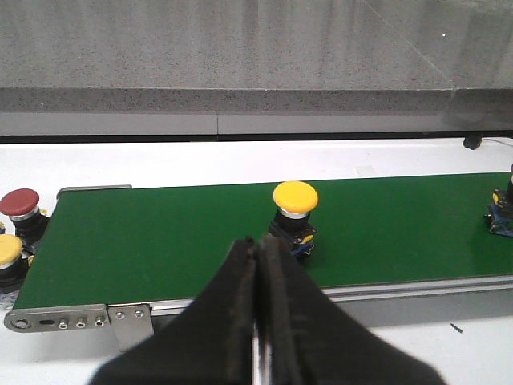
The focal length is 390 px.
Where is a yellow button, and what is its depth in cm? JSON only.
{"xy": [296, 196], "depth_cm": 33.3}
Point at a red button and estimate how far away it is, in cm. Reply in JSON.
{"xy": [18, 202], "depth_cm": 40.8}
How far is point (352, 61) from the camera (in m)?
0.684
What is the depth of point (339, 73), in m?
0.640
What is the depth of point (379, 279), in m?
0.353
